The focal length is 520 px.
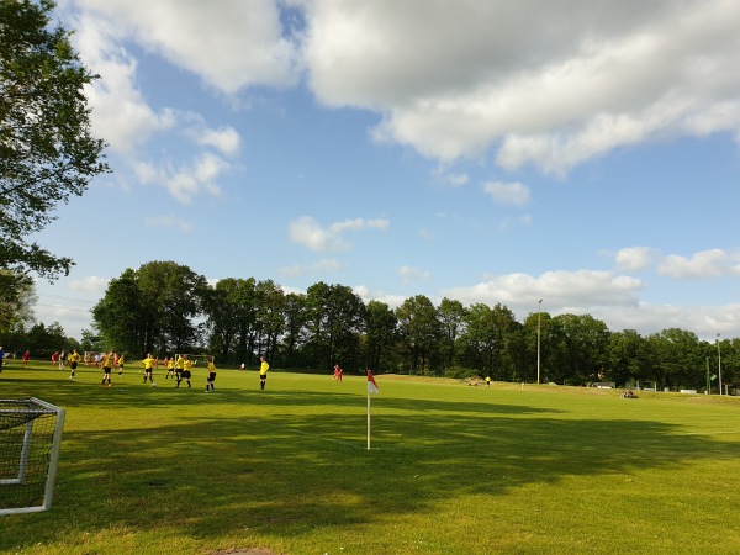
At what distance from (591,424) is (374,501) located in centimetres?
1683

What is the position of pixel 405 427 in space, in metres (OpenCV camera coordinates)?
(1.16, 4.93, 17.06)

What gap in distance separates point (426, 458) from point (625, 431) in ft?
39.6

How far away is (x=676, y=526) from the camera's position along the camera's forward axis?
7457 millimetres

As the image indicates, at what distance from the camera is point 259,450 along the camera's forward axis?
11.6 m

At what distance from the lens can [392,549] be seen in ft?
19.6

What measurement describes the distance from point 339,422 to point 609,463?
28.3 ft

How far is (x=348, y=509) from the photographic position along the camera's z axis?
24.3 feet

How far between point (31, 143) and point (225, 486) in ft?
70.0

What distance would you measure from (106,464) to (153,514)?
3.44 meters

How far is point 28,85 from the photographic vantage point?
22156 mm

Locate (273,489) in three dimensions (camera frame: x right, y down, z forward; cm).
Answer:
(-156, 342, 837)

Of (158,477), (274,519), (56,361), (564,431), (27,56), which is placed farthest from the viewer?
(56,361)

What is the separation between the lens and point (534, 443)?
14.9 m

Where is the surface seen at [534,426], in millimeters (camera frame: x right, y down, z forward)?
(6280, 5668, 19766)

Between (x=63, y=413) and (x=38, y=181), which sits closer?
(x=63, y=413)

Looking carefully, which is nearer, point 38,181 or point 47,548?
point 47,548

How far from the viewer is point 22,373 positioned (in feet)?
137

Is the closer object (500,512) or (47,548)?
(47,548)

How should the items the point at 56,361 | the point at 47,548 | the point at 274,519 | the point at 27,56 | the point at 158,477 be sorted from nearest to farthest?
the point at 47,548, the point at 274,519, the point at 158,477, the point at 27,56, the point at 56,361

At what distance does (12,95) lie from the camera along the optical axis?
2206 cm

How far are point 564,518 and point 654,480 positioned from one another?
4233 mm

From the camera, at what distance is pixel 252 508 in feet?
23.9
